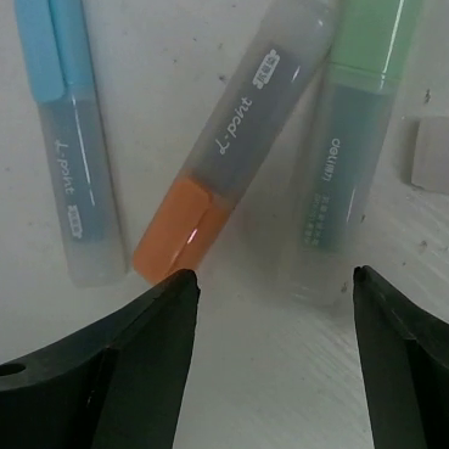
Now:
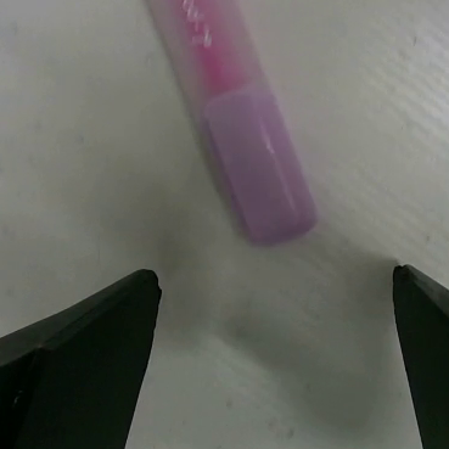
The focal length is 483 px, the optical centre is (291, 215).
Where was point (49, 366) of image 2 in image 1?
on the gripper
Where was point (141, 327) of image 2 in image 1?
on the gripper
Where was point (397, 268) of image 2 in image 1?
on the gripper
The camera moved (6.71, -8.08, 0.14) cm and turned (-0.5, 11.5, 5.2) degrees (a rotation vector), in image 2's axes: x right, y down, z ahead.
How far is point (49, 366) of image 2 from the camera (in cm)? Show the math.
In image 1: it moves with the camera, so can't triangulate
Depth by eye ~ 8.3 cm
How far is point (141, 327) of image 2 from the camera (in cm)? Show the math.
In image 1: it moves with the camera, so can't triangulate
Depth by eye ~ 13.2 cm
